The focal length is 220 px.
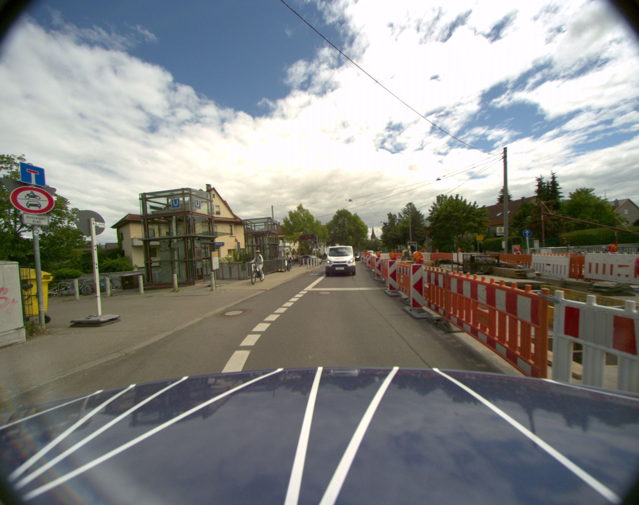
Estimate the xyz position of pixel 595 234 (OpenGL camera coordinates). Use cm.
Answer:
(2538, 194, -2074)

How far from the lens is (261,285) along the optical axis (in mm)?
11329

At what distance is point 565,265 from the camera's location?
339 inches

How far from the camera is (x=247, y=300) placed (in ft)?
26.5

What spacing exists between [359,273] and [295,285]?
6725mm

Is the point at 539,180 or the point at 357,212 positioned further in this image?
the point at 357,212

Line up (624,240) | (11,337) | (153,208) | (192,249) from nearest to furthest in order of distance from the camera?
(11,337) < (192,249) < (153,208) < (624,240)

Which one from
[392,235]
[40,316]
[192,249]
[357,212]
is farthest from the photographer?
[392,235]

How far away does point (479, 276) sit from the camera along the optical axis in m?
11.1

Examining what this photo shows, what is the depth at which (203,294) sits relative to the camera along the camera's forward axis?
30.9ft

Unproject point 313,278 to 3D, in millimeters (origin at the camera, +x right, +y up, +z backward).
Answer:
(-453, -1516, -14544)

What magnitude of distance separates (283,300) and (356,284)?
4497mm

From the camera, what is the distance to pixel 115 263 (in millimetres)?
26127

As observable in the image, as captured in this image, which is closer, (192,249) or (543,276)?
(543,276)

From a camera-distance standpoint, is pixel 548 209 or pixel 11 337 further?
pixel 548 209

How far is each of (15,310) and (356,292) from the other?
8.68m

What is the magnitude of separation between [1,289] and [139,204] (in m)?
9.09

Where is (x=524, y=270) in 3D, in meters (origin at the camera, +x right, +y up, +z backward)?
(8.57, -0.66, -9.43)

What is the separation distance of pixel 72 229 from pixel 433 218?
47092mm

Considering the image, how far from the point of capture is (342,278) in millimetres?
13963

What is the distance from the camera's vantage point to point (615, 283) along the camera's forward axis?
24.1 ft

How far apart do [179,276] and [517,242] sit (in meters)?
31.4

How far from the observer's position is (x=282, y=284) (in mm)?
11668
